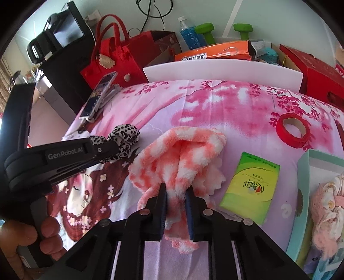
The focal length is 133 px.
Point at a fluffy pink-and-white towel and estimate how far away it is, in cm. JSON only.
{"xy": [182, 150], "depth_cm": 11.3}
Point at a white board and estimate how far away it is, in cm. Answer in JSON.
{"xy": [215, 71], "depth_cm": 24.3}
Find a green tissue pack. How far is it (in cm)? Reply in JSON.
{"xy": [250, 185], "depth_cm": 10.2}
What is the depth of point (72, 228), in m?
0.15
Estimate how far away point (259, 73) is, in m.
0.20
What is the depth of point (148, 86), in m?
0.30
